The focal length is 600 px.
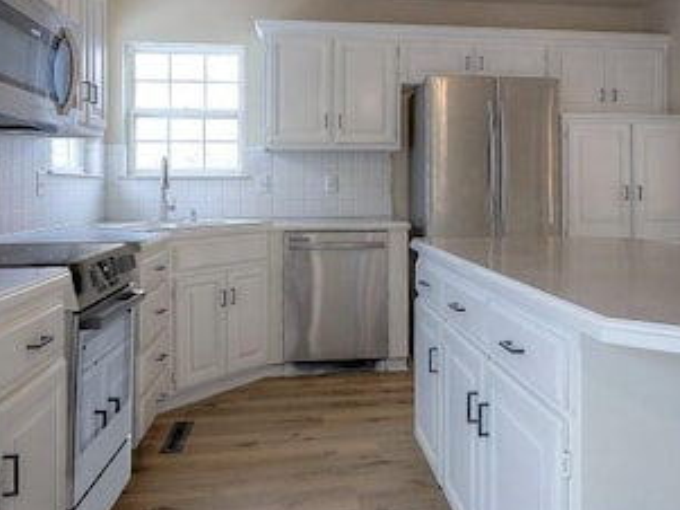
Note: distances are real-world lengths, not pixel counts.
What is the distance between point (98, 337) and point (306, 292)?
73.7 inches

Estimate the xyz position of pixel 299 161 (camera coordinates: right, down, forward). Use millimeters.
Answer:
(-279, -692, 4311)

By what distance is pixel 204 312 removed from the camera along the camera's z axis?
338 centimetres

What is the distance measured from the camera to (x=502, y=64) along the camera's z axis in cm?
402

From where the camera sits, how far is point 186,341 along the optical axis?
3.29m

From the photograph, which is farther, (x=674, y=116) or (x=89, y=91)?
(x=674, y=116)

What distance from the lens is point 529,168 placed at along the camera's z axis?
3768 mm

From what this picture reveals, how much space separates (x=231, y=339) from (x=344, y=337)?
27.9 inches

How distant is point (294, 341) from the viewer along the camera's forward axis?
3.81 meters

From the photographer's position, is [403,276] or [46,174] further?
[403,276]

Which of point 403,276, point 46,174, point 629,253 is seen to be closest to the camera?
point 629,253

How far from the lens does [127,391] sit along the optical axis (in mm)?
2383

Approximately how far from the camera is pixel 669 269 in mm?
1548

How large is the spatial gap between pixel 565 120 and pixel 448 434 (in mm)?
2595

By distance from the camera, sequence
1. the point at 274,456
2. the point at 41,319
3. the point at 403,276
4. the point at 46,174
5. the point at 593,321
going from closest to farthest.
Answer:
the point at 593,321 → the point at 41,319 → the point at 274,456 → the point at 46,174 → the point at 403,276

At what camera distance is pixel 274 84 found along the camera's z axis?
3.89 m

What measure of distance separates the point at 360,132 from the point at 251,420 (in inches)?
76.9

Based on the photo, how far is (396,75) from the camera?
395cm

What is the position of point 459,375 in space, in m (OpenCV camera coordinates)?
(0.39, 0.38, 1.93)

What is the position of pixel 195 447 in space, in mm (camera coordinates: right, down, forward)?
(-636, 853, 2816)

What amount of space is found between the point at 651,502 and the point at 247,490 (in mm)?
1630

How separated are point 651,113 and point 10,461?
423 centimetres

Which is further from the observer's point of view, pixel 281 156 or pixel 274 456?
pixel 281 156
